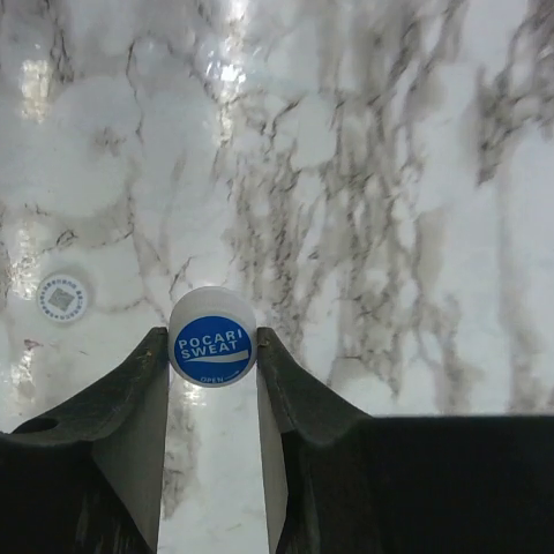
Tap the small whitish round cap at x=212, y=346 on its right side, camera view. Does the small whitish round cap at x=212, y=346 end up farther or closer, relative to the marble at x=376, y=167?
=> farther
Which way, right or left in the image, would the small whitish round cap at x=212, y=346 be shoved if the marble at x=376, y=167 were pushed straight into it?
=> left
If the photo were read like a map with north at the top, which of the small whitish round cap at x=212, y=346 or the marble at x=376, y=167 would be further south?
=> the small whitish round cap
If a grayscale depth render shows close things white and distant things black, which would be whiter, the small whitish round cap at x=212, y=346 or the marble at x=376, y=167?
=> the small whitish round cap
If the small whitish round cap at x=212, y=346 were put where the marble at x=376, y=167 is and the marble at x=376, y=167 where the small whitish round cap at x=212, y=346 is, would the marble at x=376, y=167 be moving away from the camera?
=> no
